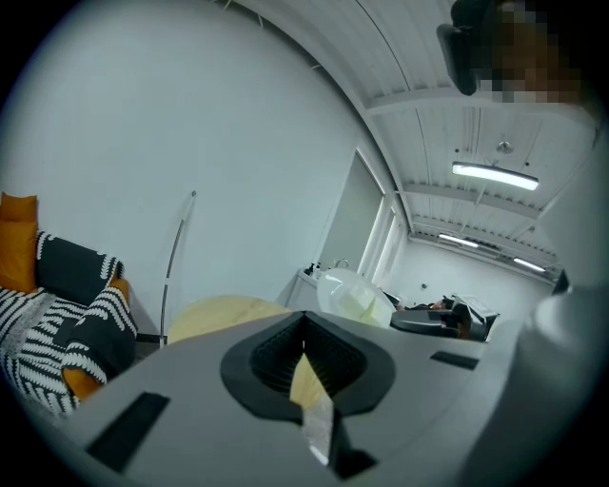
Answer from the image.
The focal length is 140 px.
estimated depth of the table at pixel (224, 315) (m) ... 0.48
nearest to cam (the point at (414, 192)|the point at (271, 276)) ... point at (271, 276)
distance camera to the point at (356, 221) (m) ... 2.18
